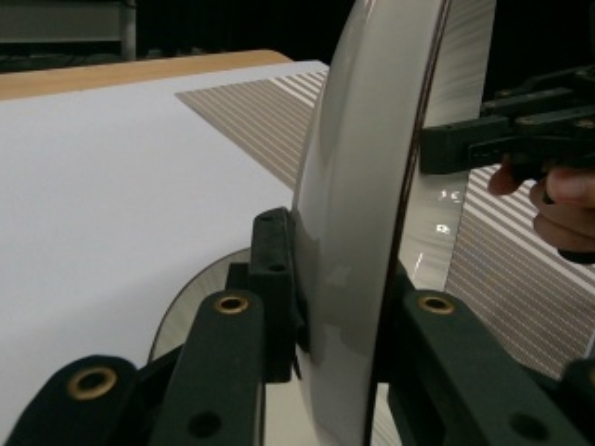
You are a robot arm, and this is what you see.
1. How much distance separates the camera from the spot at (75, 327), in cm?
21.9 cm.
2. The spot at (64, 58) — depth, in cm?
150.5 cm.
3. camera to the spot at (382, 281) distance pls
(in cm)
7.0 cm.
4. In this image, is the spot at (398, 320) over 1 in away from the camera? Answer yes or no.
Yes.
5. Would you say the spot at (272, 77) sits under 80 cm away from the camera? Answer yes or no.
Yes.
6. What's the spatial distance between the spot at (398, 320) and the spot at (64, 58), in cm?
182.8 cm.
